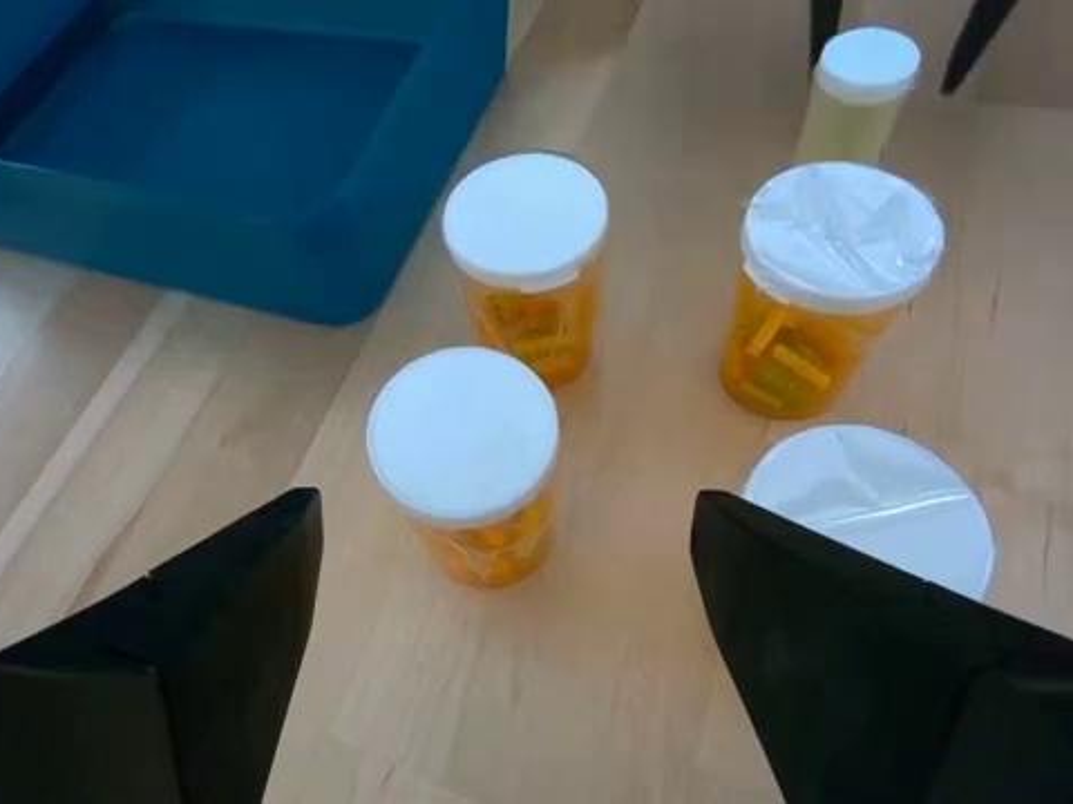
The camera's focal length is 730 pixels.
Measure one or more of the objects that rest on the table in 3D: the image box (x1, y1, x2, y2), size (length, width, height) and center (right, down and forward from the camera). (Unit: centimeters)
- orange pill bottle: [367, 346, 559, 587]; [4.3, 4.3, 6.8]; [-1.6, 2.4, 19.6] cm
- orange pill bottle: [720, 163, 946, 420]; [4.4, 4.3, 7.0]; [7.7, -2.5, 22.0] cm

